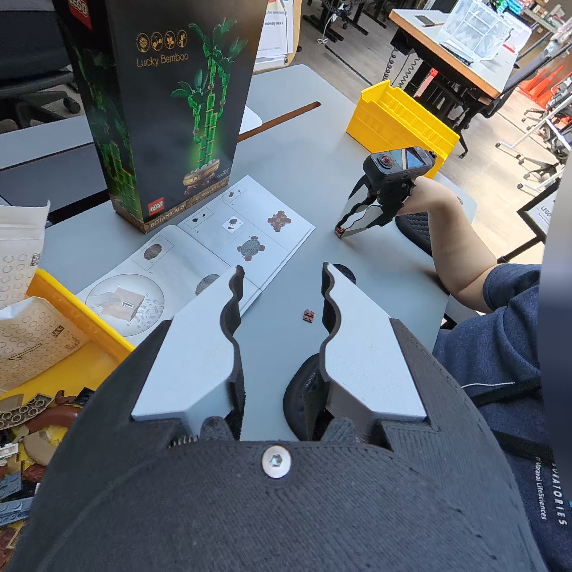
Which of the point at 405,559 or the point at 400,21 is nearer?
the point at 405,559

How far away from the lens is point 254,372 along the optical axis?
0.339m

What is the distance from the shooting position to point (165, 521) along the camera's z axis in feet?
0.137

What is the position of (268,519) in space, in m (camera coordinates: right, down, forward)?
(-0.003, 0.040, 0.042)

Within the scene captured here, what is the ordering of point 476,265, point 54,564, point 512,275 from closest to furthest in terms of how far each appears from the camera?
point 54,564 < point 512,275 < point 476,265

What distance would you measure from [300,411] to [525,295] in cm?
36.9

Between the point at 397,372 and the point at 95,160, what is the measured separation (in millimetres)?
532

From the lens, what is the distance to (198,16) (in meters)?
0.222

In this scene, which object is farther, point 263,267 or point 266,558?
point 263,267

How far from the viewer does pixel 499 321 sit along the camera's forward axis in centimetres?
38.3

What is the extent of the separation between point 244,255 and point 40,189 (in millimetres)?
300

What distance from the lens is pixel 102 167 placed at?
12.16 inches

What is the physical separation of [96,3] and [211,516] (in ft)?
0.946

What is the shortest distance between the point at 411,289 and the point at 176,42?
0.526m

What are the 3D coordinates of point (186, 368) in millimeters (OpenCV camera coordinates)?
(-30, 25, 74)

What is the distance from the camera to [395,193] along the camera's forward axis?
421mm

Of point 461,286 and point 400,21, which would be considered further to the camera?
point 400,21

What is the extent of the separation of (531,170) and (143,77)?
17.409 ft

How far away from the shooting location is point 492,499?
48 millimetres

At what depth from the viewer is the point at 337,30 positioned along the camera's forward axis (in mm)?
3699

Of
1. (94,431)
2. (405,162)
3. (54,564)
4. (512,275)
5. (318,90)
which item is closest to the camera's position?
(54,564)

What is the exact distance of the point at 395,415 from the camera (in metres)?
0.062

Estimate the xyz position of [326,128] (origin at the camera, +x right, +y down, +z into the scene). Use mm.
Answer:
(116, -448, 718)
